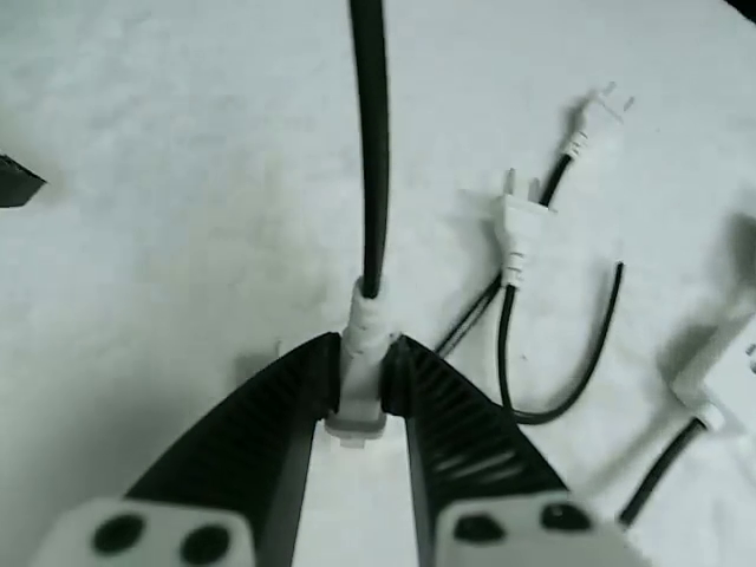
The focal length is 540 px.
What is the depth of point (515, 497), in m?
0.08
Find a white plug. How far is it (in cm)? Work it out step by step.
Position in the image: (603, 115)
Opposite edges: (578, 111), (611, 134)
Size in pixels = sqrt((611 - 578)**2 + (134 - 111)**2) = 40 px
Physical size ~ 2.1 cm
Distance from the camera = focal length * physical size / size in pixels = 540 * 2.1 / 40 = 28.4 cm
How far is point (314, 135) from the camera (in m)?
0.26
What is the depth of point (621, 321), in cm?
23.2
